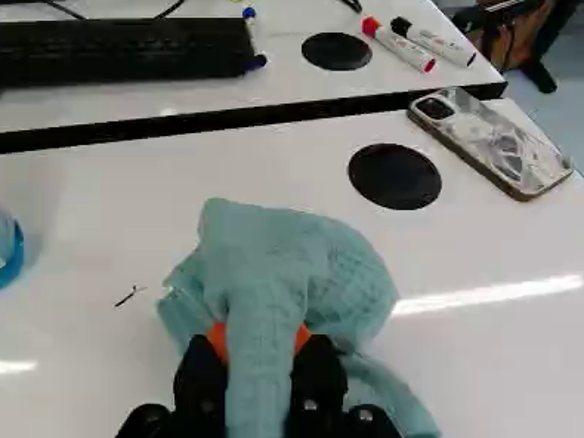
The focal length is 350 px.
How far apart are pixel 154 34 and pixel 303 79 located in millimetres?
185

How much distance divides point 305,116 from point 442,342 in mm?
284

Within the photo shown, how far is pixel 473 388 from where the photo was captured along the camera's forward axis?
0.797ft

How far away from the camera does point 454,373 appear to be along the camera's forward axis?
0.248 meters

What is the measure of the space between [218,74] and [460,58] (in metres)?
0.303

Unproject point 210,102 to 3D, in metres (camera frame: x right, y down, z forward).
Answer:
(-0.093, -0.129, 0.409)

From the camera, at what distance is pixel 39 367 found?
0.215 meters

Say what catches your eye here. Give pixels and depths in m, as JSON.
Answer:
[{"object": "green towel", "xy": [280, 267], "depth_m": 0.141}, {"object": "phone", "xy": [491, 141], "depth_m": 0.399}]

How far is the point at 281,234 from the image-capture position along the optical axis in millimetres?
158

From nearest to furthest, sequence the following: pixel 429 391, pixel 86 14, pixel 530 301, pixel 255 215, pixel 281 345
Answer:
pixel 281 345 < pixel 255 215 < pixel 429 391 < pixel 530 301 < pixel 86 14

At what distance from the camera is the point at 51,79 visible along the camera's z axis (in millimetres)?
393

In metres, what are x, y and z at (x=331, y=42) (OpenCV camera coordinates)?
(0.050, -0.230, 0.505)

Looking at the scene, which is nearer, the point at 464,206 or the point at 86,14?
the point at 464,206

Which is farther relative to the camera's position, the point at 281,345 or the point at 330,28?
the point at 330,28

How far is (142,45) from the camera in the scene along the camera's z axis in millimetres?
416

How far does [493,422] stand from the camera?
23.0 centimetres

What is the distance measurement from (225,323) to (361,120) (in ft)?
1.106

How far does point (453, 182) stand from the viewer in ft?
1.214
